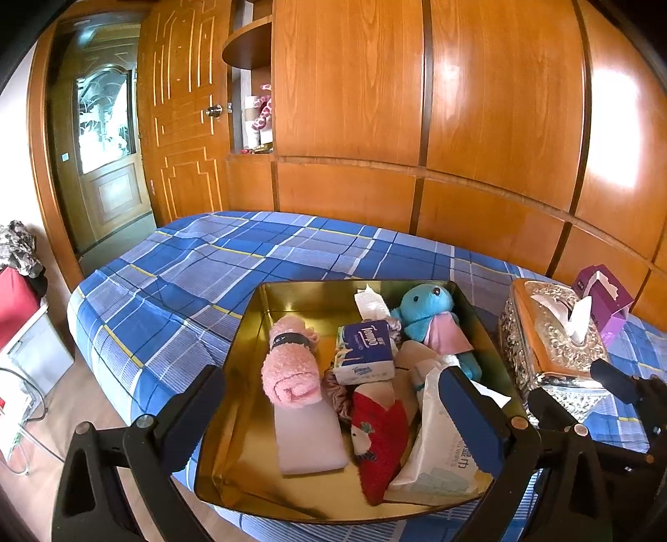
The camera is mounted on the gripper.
* **Euclidean the rolled pink towel located at (290, 367)–the Tempo tissue pack located at (367, 352) (cm):** 6.8
* **farthest of the Tempo tissue pack located at (367, 352) and the red sock located at (382, 442):** Tempo tissue pack
* **estimated 3D distance, point (174, 120) to the gold metal tray located at (250, 355) (cm):** 156.2
